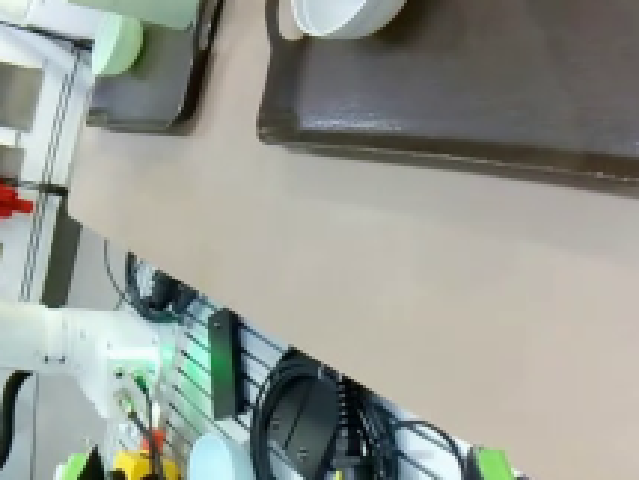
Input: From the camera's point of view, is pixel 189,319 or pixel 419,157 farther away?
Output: I think pixel 189,319.
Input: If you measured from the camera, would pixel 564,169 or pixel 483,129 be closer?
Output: Going with pixel 564,169.
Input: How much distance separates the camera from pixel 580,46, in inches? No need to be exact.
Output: It's 14 inches away.
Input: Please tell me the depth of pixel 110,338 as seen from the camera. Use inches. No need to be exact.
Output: That's 38 inches.
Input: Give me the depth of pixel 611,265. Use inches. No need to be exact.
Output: The depth is 13 inches.
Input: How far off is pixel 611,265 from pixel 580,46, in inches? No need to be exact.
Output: About 5 inches.
